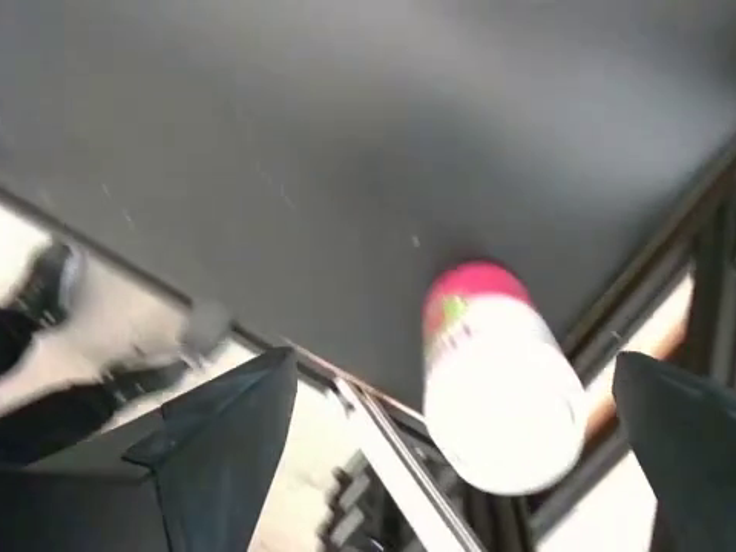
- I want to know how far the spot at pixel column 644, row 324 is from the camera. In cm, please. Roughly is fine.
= 31
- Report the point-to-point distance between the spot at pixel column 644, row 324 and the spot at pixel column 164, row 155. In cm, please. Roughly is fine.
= 32
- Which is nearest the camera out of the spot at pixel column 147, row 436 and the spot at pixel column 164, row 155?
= spot at pixel column 147, row 436
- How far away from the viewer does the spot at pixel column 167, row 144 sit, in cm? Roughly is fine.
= 30
